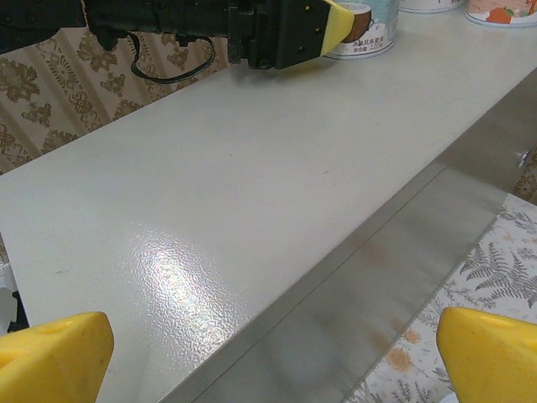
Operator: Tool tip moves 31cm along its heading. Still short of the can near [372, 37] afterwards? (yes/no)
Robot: No
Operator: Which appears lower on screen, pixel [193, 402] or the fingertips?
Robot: Pixel [193, 402]
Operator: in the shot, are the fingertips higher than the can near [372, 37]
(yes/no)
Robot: No
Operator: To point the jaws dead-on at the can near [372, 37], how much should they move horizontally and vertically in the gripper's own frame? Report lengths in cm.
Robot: Right: 8.5cm and up: 8.1cm
